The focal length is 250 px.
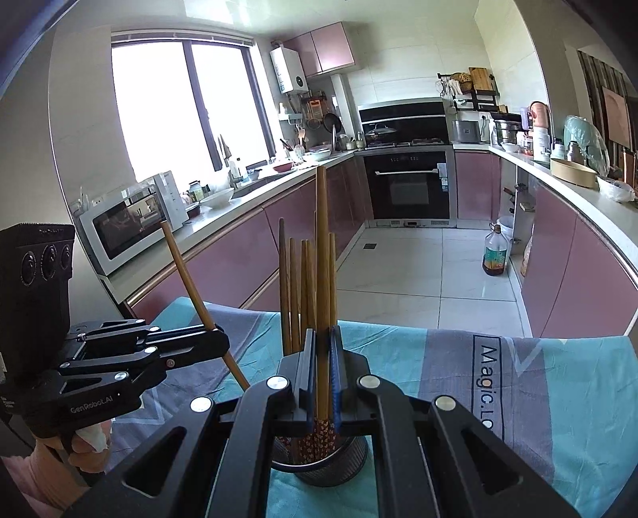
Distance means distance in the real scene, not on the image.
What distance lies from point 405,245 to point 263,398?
194.2 cm

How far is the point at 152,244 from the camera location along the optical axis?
0.712 m

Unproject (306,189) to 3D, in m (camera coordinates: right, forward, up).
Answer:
(-0.077, 1.317, 0.487)

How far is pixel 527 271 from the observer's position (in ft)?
2.975

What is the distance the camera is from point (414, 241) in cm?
187.7

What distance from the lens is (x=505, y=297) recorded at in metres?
1.112

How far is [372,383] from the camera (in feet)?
0.237

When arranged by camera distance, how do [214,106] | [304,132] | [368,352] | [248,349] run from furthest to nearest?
1. [304,132]
2. [214,106]
3. [248,349]
4. [368,352]

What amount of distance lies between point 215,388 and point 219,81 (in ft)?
6.703

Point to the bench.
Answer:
[558,399]

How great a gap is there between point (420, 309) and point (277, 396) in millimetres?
1317

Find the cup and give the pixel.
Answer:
[319,458]

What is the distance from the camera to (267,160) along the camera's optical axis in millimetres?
1880

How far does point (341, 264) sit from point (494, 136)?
1.627 m

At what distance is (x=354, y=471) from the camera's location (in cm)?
16.1

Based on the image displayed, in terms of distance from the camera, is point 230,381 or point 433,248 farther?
point 433,248

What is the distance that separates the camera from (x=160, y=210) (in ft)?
2.319

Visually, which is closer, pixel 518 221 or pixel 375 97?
pixel 518 221

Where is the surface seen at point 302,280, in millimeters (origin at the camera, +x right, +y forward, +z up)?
(-11, 152, -3)
